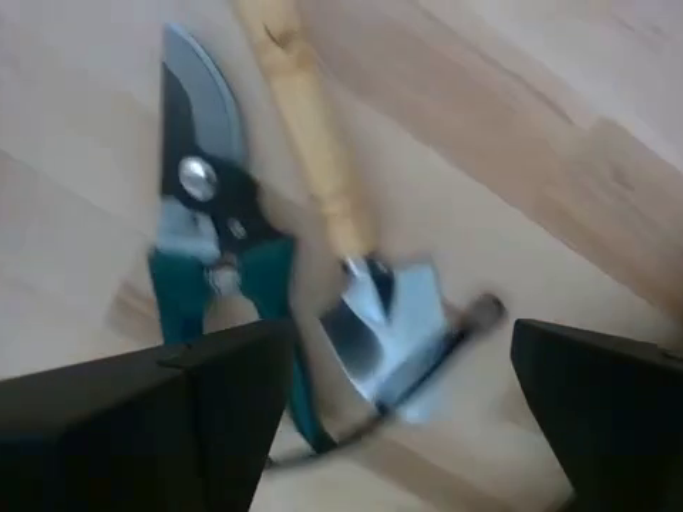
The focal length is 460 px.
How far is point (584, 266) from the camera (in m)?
0.176
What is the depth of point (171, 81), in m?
0.158
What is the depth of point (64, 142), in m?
0.171
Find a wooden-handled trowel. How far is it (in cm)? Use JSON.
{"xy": [384, 320], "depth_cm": 18.5}
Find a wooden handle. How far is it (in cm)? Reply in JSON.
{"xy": [283, 51], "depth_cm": 15.4}
